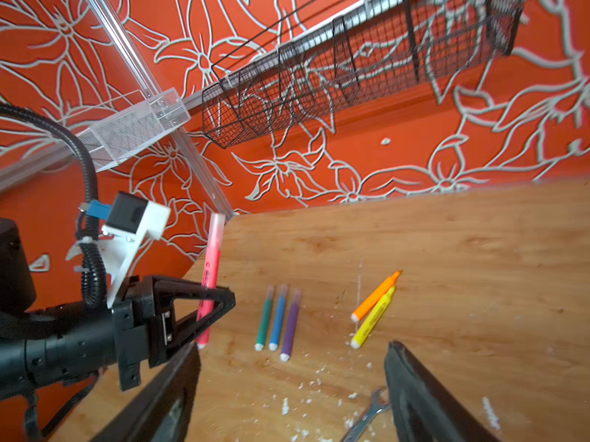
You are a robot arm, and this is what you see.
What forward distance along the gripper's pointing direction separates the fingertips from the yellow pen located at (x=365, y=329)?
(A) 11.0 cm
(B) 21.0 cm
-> (B)
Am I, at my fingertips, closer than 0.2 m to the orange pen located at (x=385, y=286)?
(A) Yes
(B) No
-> (B)
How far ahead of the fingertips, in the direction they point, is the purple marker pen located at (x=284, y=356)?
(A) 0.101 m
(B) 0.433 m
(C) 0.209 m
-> (C)
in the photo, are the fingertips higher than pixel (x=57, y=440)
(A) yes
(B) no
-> (A)
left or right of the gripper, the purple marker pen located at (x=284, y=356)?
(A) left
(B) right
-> (A)
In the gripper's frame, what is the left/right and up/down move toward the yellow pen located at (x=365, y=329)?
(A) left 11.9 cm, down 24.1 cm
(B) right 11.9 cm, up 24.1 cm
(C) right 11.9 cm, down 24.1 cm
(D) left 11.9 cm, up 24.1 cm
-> (C)
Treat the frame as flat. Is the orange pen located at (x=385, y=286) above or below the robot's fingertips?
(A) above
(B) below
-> (A)
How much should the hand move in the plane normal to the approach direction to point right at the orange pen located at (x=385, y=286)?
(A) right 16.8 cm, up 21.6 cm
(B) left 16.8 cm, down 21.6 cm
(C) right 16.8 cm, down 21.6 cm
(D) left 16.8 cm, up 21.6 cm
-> (C)
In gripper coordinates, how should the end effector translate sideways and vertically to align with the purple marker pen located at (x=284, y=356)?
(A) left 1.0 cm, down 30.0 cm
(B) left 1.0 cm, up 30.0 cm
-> (A)
